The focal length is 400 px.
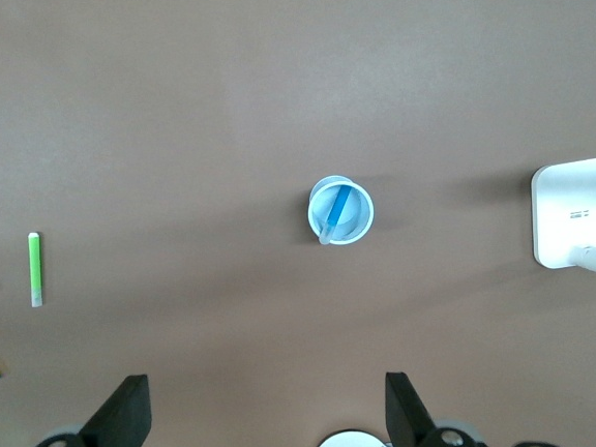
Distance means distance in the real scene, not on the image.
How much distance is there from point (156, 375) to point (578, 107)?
0.832 m

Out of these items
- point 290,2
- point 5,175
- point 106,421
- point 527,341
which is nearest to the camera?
point 106,421

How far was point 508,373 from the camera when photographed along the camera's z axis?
70.9 centimetres

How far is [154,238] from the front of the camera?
2.195 ft

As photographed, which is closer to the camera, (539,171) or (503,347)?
(539,171)

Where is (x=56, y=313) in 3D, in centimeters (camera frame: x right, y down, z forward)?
(-43.0, 15.9, 69.9)

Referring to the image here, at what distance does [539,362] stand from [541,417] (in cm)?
11.4

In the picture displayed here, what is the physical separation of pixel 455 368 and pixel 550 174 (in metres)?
0.365

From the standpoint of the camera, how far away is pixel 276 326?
0.698 meters

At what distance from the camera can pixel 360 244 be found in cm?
66.6

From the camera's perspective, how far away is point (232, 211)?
658mm

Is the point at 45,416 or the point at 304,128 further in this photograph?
the point at 45,416

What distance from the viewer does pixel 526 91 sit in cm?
61.2

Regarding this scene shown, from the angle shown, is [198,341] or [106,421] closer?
[106,421]

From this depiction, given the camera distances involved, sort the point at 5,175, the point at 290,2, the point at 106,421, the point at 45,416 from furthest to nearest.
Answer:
the point at 45,416, the point at 5,175, the point at 290,2, the point at 106,421

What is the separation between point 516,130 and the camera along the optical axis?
62.4 cm

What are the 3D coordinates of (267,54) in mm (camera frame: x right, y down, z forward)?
(-46, -255, 608)

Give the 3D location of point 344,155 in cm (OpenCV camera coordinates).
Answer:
(7.2, -10.7, 63.7)

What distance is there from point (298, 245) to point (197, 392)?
339 millimetres

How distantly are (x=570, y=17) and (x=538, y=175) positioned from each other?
229 mm

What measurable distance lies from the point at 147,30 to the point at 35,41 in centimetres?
17.5

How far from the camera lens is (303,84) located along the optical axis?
0.616 meters

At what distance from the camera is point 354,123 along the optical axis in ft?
2.054
